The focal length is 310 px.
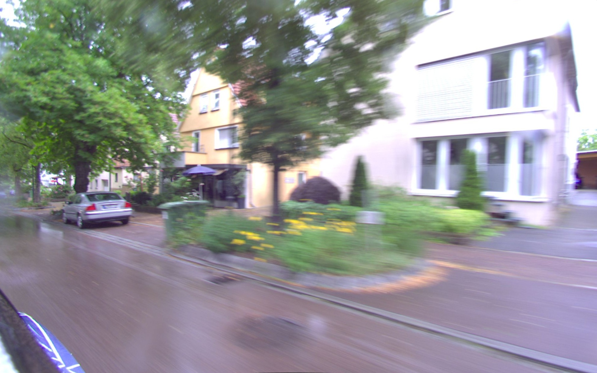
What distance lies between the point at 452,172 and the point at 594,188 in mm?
26197

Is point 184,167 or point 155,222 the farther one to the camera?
point 184,167

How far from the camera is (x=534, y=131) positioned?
32.7 feet

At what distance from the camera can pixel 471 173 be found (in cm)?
990

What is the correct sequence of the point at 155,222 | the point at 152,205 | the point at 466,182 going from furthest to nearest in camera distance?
the point at 152,205
the point at 155,222
the point at 466,182

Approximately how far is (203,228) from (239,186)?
34.2ft

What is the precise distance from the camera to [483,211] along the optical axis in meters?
9.53

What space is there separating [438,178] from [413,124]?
220cm

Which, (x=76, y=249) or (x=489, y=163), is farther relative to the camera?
(x=489, y=163)

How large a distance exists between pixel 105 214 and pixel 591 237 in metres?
15.3

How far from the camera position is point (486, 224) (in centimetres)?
866

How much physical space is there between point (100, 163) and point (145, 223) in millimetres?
11885

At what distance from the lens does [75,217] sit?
41.0 ft

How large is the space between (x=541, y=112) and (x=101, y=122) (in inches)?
587

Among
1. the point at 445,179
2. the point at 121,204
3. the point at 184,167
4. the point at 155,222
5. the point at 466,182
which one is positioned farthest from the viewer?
the point at 184,167

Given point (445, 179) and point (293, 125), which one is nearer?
point (293, 125)

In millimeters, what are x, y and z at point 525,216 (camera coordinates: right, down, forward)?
(7278, 945, 9727)

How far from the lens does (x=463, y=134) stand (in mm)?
11036

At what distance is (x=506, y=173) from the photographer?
1024 cm

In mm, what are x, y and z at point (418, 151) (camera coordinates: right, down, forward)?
(4866, -1300, 12106)

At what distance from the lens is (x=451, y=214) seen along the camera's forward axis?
776 centimetres

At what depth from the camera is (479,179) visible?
9.77 metres

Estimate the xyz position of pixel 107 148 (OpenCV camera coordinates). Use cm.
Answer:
(-1280, -245, 2131)
